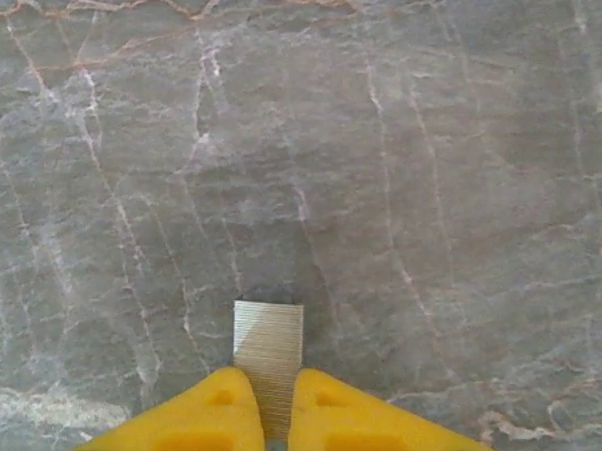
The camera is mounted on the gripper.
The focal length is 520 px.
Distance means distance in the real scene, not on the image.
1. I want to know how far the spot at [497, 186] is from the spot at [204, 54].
~6.3 centimetres
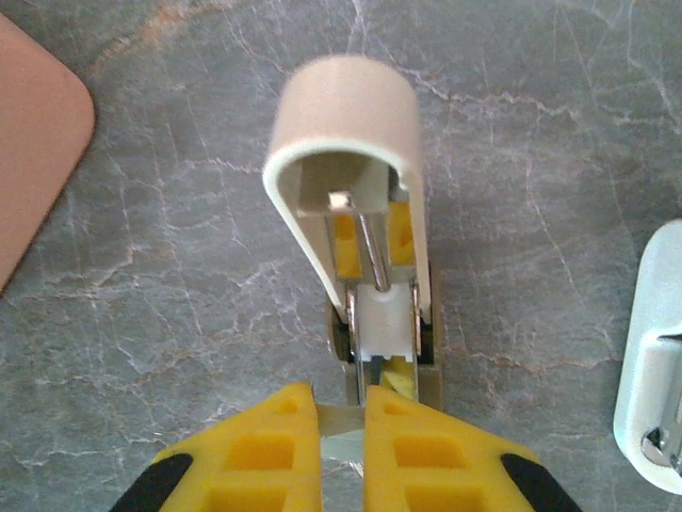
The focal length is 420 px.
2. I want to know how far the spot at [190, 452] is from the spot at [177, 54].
~11.7 centimetres
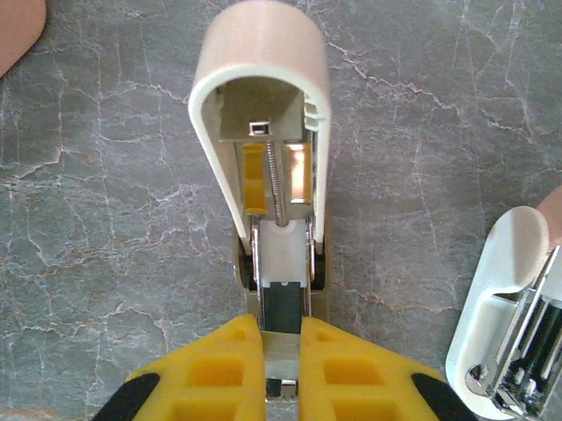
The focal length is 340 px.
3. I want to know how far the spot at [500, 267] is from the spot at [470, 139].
~4.2 centimetres
